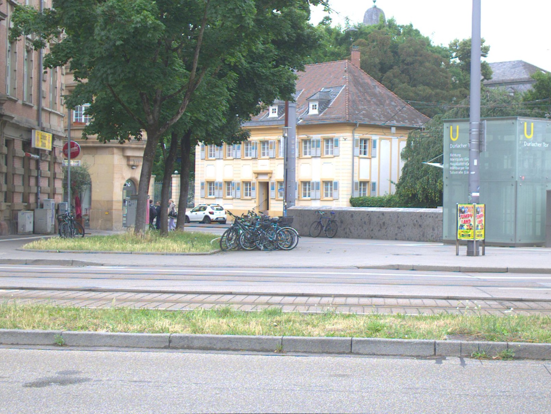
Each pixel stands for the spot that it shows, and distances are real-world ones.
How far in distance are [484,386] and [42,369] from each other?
11.5 feet

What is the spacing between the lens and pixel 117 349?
1050 cm

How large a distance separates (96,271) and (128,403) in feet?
45.3

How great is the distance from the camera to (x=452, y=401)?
835 centimetres

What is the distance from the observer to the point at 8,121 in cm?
4162

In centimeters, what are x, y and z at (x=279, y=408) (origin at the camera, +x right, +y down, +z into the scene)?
(3, 135, 798)

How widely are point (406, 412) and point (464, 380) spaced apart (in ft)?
4.47

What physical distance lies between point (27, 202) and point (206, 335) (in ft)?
116

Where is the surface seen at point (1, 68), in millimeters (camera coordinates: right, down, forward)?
(-9772, -4889, 41968)

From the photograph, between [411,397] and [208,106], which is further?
[208,106]

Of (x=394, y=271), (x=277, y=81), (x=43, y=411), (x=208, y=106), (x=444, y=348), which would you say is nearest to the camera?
(x=43, y=411)

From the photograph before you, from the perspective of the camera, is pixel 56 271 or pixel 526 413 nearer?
pixel 526 413

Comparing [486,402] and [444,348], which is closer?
[486,402]

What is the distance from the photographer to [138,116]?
36915 mm

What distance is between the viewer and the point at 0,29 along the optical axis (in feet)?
134

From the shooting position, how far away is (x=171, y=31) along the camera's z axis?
92.9 ft

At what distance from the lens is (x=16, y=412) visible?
25.7ft

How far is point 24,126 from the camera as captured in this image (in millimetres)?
44529

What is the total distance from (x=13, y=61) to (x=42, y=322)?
3309cm

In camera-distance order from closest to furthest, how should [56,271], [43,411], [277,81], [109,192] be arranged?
[43,411] < [56,271] < [277,81] < [109,192]

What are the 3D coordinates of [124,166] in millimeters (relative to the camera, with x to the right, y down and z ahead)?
(-8052, -2137, 62743)

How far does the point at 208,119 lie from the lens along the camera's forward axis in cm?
3786

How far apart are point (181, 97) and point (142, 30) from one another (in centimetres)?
536
